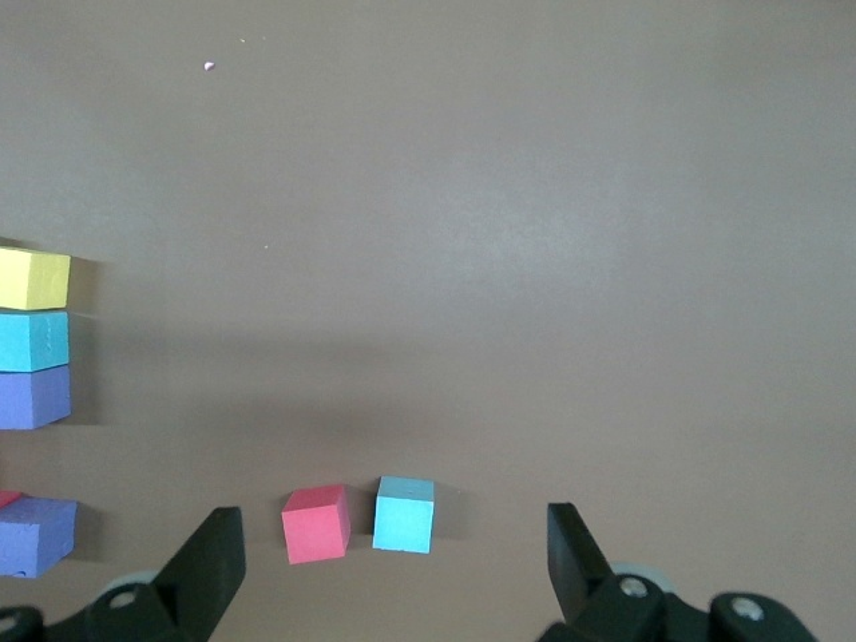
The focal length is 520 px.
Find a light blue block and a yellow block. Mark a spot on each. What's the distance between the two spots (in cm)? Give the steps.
Light blue block: at (405, 500), depth ≈ 55.1 cm
Yellow block: at (34, 277), depth ≈ 52.2 cm
Offset across the image ≈ 44.5 cm
Depth offset = 55.1 − 52.2 = 2.9 cm
Total distance = √(offset across the image² + depth offset²) = √(44.5² + 2.9²) = 44.6 cm
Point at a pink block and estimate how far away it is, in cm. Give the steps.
Location: (316, 522)
Edge pixels: (311, 489), (321, 559)
Size in the image = √((321 − 311)² + (559 − 489)²) = 71 px
Physical size ≈ 7.5 cm
Depth = focal length × physical size / size in the image = 520 × 7.5 / 71 = 54.9 cm
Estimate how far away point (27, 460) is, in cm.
59.4
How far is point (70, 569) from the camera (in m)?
0.606
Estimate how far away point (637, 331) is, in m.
0.591
